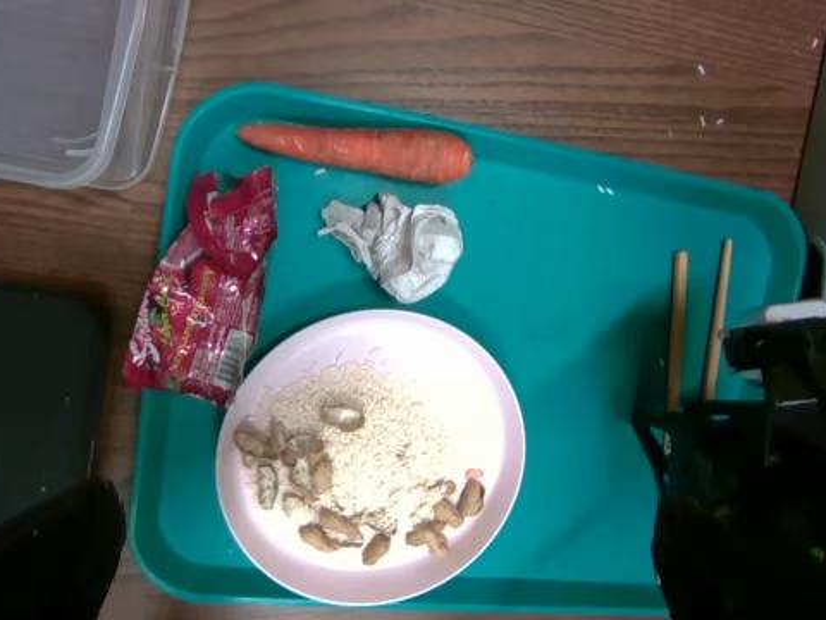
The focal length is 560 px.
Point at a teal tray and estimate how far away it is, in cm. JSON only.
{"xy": [554, 293], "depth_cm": 36.1}
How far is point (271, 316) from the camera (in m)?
0.329
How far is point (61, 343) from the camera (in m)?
0.303
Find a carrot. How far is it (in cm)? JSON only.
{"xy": [425, 155], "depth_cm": 30.6}
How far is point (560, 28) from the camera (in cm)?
34.1
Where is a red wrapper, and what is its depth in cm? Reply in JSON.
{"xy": [195, 334], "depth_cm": 30.1}
